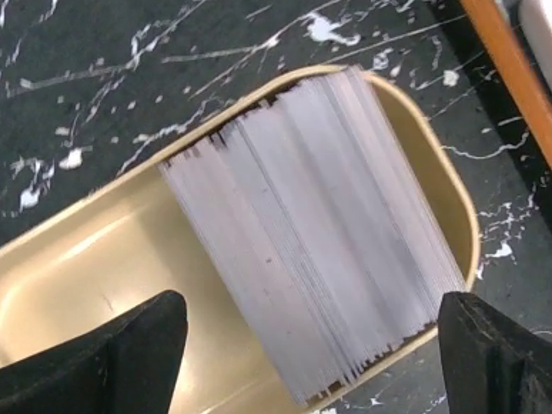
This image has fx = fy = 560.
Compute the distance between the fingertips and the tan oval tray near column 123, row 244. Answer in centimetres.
approximately 10.1 centimeters
